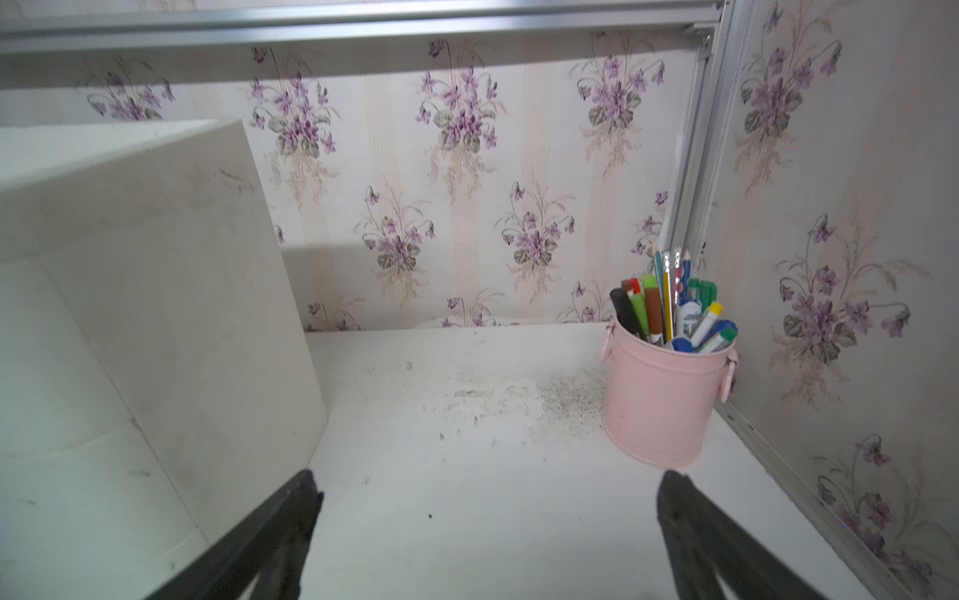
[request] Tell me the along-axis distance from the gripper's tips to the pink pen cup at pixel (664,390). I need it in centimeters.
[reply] 15.7 cm ahead.
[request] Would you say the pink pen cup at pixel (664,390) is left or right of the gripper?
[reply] Right!
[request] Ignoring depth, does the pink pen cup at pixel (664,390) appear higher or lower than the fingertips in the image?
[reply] The pink pen cup at pixel (664,390) is higher in the image.
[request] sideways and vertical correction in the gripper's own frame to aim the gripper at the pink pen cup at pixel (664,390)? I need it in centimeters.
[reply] You'd move 14.9 cm right and 10.1 cm down.
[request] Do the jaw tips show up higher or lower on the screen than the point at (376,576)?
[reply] In the photo, the jaw tips appear higher than the point at (376,576).
